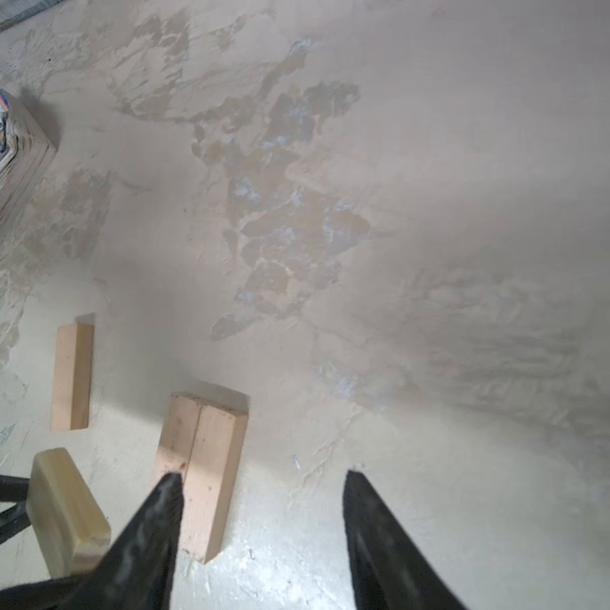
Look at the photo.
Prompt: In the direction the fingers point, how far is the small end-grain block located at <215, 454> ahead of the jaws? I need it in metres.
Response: 0.074

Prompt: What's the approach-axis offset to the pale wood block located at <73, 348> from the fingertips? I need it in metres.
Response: 0.160

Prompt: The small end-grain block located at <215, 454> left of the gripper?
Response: Yep.

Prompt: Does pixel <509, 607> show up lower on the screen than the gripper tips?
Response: Yep.

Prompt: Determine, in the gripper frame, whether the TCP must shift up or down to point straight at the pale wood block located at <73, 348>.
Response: down

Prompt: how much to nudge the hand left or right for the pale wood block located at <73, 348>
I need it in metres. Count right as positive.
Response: -0.143

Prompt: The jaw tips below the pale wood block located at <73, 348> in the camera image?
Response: Yep.

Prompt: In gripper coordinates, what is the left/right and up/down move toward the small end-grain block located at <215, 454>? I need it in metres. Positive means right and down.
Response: -0.025, 0.071

